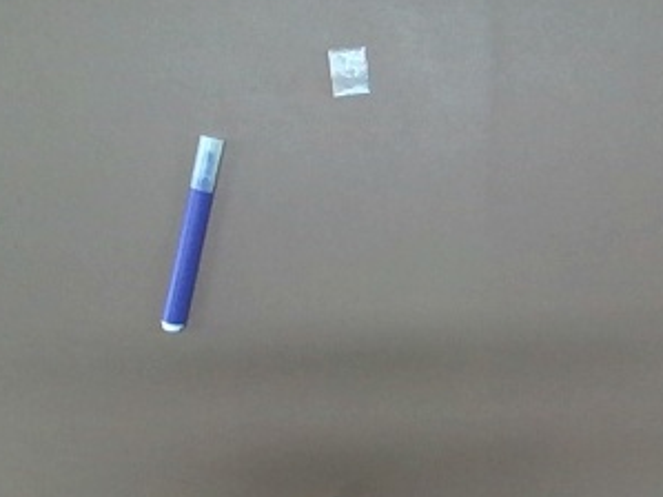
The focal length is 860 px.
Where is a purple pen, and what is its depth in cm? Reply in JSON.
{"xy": [209, 147], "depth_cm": 56.4}
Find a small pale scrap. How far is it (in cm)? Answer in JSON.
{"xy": [347, 63], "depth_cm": 55.8}
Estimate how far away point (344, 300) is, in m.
0.586
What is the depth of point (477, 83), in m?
0.562
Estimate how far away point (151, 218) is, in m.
0.575
